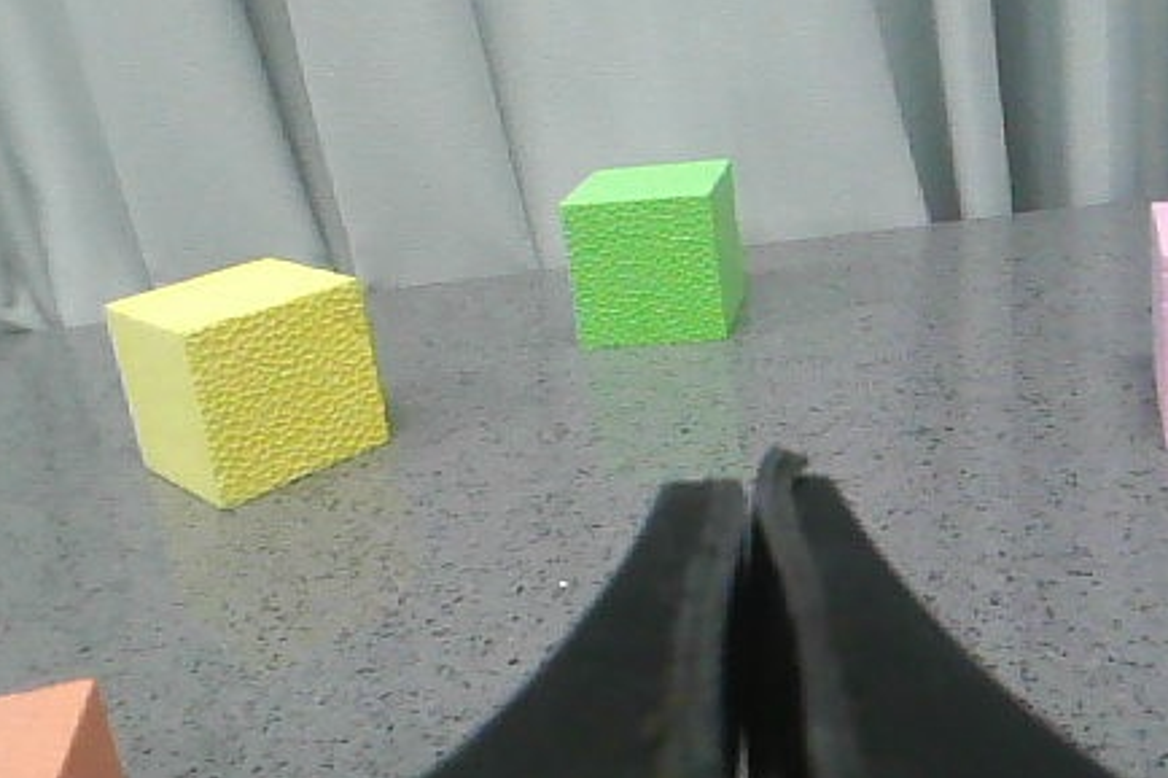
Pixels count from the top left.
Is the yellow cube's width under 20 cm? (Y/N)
Y.
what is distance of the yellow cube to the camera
It's 41.8 cm away.
